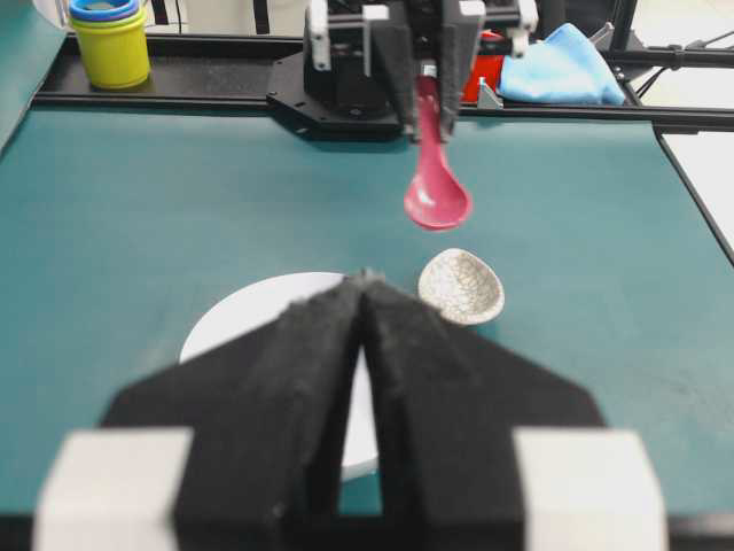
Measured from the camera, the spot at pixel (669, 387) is 18 inches away.
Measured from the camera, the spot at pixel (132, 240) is 23 inches away.
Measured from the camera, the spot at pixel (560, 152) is 28 inches away.
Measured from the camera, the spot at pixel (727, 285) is 22 inches away.
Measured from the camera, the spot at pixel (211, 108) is 29 inches away.
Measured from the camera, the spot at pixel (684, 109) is 31 inches away.
